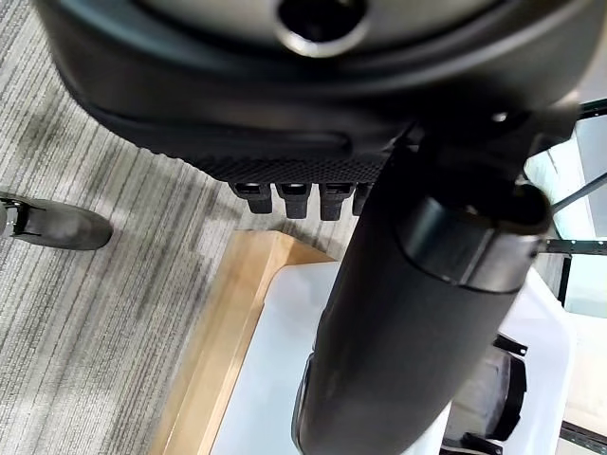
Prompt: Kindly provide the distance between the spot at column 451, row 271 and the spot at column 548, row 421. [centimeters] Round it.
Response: The spot at column 451, row 271 and the spot at column 548, row 421 sit about 57 centimeters from each other.

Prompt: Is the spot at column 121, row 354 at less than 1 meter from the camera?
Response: yes

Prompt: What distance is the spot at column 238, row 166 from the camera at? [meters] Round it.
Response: The spot at column 238, row 166 lies at roughly 0.09 meters from the camera.

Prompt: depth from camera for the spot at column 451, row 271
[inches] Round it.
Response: The distance between the lens and the spot at column 451, row 271 is 2 inches.

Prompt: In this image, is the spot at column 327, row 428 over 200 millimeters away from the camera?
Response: no

